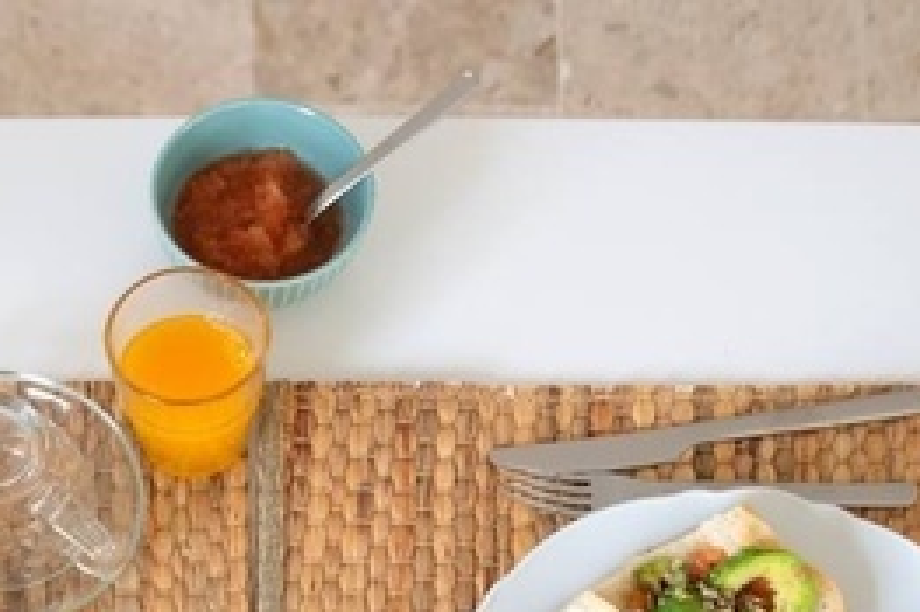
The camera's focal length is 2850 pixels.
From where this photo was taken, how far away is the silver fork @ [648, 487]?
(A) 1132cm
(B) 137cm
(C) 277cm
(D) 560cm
B
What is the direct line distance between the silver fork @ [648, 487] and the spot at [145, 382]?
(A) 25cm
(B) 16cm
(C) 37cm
A
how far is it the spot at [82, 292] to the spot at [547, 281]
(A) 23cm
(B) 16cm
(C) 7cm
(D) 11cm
A
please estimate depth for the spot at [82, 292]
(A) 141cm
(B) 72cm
A
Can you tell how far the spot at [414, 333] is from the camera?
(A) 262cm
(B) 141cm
B
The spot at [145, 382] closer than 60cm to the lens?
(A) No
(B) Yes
A
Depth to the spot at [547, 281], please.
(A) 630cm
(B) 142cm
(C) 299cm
B
